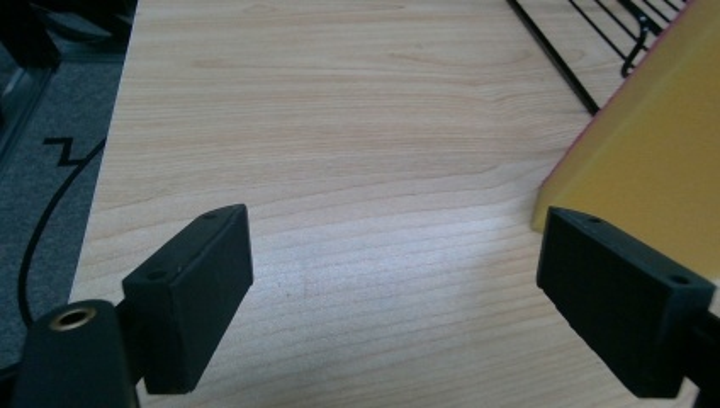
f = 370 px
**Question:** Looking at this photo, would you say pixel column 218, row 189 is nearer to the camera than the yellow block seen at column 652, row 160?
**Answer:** nope

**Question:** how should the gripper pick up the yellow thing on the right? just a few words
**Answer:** gently, by its narrow sides

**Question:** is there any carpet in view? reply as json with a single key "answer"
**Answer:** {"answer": "yes"}

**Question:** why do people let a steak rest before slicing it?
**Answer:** resting helps the meat hold on to more of its juices when you cut it.

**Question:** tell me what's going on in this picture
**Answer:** two dark gripper fingers are open over a pale wood-grain tabletop, with nothing held between them. a yellow block-like object sits on the right, with some black wire rack behind it. off the left edge of the table you can see a grey-blue floor with a black cable.

